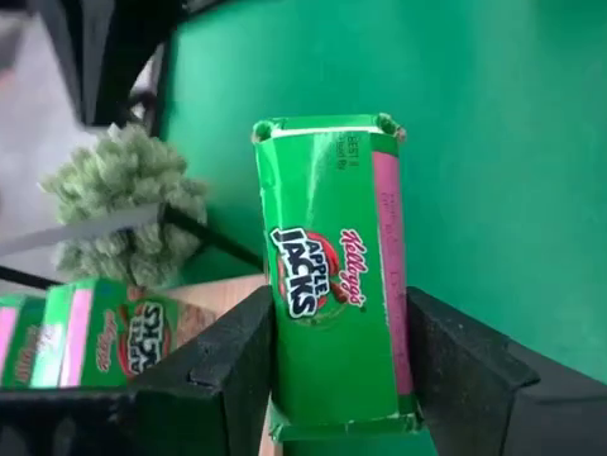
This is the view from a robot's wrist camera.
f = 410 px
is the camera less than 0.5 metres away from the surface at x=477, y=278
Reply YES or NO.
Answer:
YES.
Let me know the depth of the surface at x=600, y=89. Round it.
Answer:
I'd estimate 0.32 metres.
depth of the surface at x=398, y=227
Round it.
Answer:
Its depth is about 0.09 metres.
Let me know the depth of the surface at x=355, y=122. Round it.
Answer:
I'd say 0.09 metres.
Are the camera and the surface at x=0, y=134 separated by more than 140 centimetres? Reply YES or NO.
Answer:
YES.
